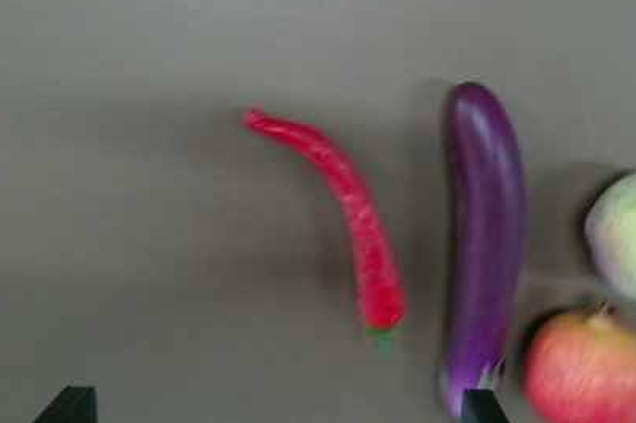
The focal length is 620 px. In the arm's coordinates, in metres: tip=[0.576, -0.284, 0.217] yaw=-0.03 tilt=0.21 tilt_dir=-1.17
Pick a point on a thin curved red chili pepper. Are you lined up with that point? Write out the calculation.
Thin curved red chili pepper: at (380, 285)
Going straight down, the gripper lands at: (269, 170)
Error right in the image ≈ 0.064 m
Error up in the image ≈ -0.069 m
Image right, in the arm's axes = (cos(yaw), sin(yaw)) = (cos(-0.03), sin(-0.03)) = (1.000, -0.030)
Image up, in the arm's axes = (-sin(yaw), cos(yaw)) = (0.030, 1.000)
Move = error right × image right + error up × image up = 0.064 × (1.000, -0.030) + (-0.069) × (0.030, 1.000) = (0.062, -0.071) m
Target = tip + move = (0.576, -0.284) + (0.062, -0.071) = (0.638, -0.355) m
Length of the move = √(0.062² + (-0.071)²) = 0.094 m
Lined up (within 0.02 m)? 0.094 ≥ 0.02, so no
